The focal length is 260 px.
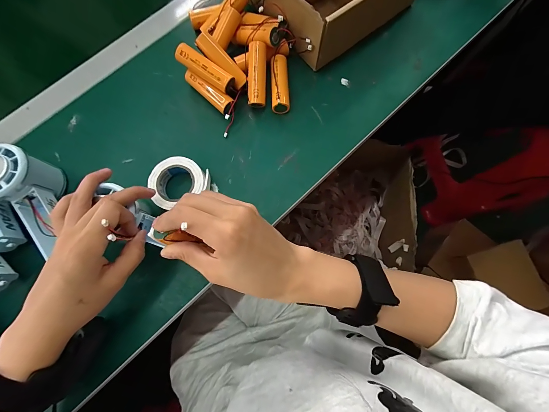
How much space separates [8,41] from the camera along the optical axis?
70.9cm

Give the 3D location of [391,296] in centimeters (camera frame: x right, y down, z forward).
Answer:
(9.4, 7.3, 21.0)

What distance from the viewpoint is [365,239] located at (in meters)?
0.90

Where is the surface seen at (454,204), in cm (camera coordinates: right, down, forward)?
(61.1, -0.6, 88.5)

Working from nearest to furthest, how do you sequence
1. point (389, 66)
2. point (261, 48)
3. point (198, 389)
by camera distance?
1. point (261, 48)
2. point (389, 66)
3. point (198, 389)

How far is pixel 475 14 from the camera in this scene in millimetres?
364

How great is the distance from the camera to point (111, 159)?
34.1 cm

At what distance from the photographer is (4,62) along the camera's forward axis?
72.9 centimetres

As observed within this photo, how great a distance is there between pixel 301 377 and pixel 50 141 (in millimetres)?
392

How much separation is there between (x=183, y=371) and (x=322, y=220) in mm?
598

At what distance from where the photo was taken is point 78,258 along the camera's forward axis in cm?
19.2

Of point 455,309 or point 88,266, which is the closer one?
point 88,266

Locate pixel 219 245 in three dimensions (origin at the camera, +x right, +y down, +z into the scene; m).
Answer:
(-0.037, 0.026, 0.174)

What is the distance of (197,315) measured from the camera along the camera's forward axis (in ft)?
1.53

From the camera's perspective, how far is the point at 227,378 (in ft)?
1.25

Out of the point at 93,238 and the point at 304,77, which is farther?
the point at 304,77

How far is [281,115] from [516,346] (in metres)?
0.31

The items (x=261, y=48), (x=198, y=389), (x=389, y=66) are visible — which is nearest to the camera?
(x=261, y=48)

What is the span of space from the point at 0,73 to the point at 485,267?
1.49 m

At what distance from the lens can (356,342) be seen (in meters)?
0.28

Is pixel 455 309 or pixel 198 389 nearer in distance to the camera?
pixel 455 309

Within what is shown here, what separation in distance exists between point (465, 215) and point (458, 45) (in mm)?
733
